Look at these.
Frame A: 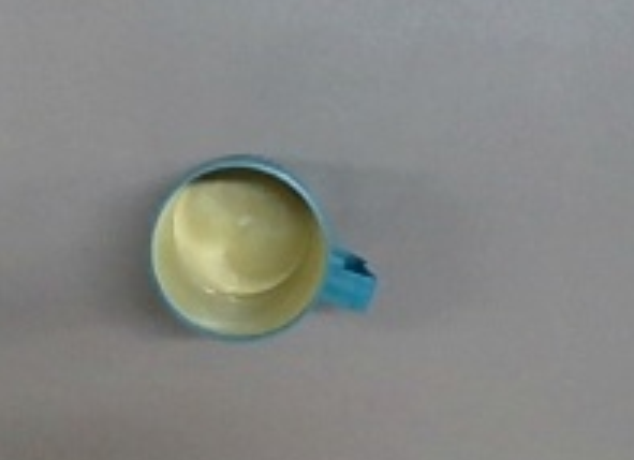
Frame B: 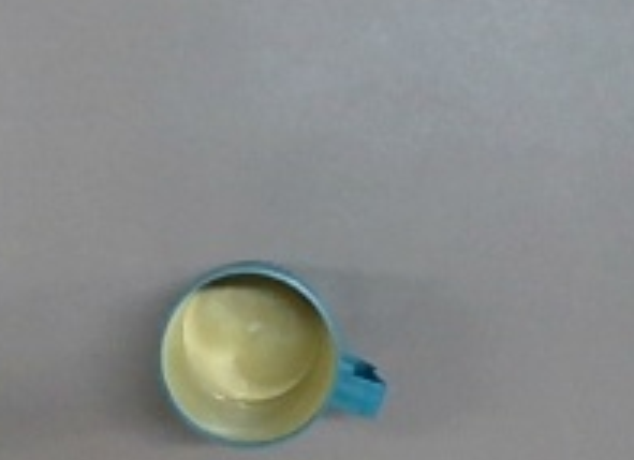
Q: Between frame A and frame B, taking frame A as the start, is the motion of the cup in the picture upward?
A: no
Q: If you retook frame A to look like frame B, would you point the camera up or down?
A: up
